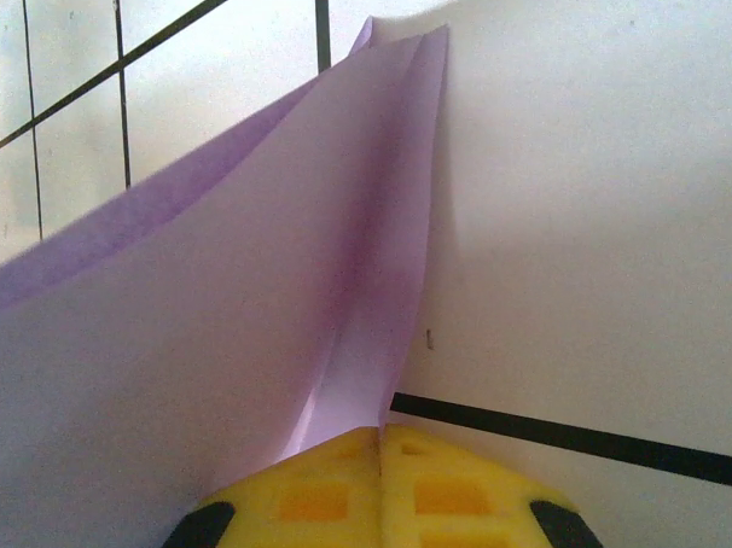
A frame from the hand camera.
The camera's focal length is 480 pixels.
* **the spot at pixel <329, 106> distance from viewpoint:** 4 in
* **the spot at pixel <640, 374> distance from viewpoint:** 3 in
* **the spot at pixel <121, 81> distance from viewpoint:** 7 in
* **the spot at pixel <0, 99> distance from viewpoint:** 10 in
* **the spot at pixel <437, 385> distance from viewpoint:** 4 in
